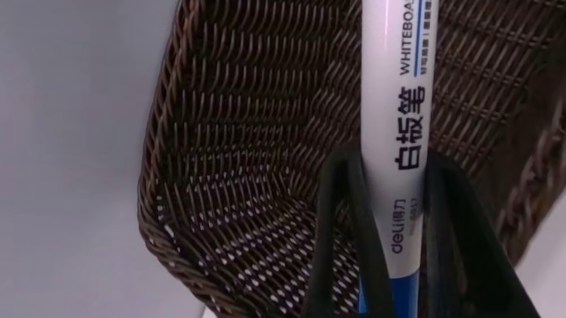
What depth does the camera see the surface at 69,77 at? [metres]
0.249
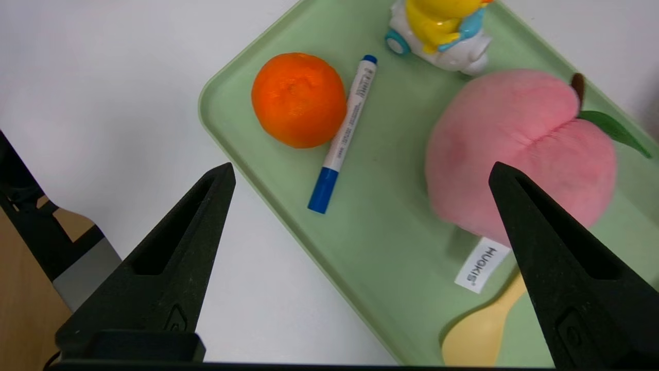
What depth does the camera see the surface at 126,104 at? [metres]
0.330
